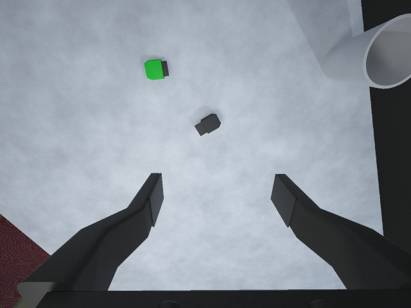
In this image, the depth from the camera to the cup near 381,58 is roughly 21.5 centimetres.
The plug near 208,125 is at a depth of 26.6 centimetres.
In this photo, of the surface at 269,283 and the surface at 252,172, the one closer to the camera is the surface at 252,172.
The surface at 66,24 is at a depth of 22.3 centimetres.
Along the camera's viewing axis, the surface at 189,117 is 27.4 centimetres out.
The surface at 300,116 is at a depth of 27.8 centimetres.
